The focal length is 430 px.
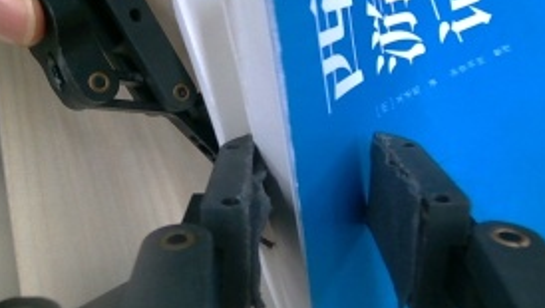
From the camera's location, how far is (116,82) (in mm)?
115

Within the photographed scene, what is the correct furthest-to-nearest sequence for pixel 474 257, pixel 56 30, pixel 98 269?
pixel 98 269 → pixel 56 30 → pixel 474 257

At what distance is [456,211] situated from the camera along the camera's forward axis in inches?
2.83

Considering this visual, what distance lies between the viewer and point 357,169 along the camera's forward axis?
108 mm

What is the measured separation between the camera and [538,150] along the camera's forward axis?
0.561 feet

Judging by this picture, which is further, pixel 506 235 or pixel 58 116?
pixel 58 116

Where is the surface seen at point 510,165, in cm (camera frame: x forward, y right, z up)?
(16.7, 9.3, -0.5)

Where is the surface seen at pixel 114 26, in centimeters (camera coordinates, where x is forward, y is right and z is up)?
(11.4, -4.2, 3.4)

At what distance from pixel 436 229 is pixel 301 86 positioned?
4.3 centimetres

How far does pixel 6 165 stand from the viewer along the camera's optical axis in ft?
0.568

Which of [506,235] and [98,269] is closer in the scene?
[506,235]

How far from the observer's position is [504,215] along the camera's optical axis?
0.162 m

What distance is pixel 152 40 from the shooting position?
0.380 feet

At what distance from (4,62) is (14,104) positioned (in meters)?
0.021

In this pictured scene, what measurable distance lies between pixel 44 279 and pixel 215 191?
11.5cm

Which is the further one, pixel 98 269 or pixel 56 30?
pixel 98 269

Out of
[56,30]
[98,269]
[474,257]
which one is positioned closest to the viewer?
[474,257]

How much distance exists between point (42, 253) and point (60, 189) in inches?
0.96

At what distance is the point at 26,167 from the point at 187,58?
0.079 m

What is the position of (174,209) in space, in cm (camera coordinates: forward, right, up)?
(16.8, -3.8, -2.1)

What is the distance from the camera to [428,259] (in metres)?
0.075

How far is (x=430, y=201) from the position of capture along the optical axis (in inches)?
2.84

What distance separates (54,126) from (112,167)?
32 millimetres
